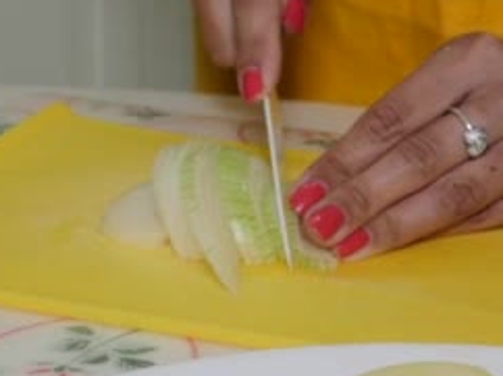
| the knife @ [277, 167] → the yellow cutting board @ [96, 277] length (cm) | 8.6 |
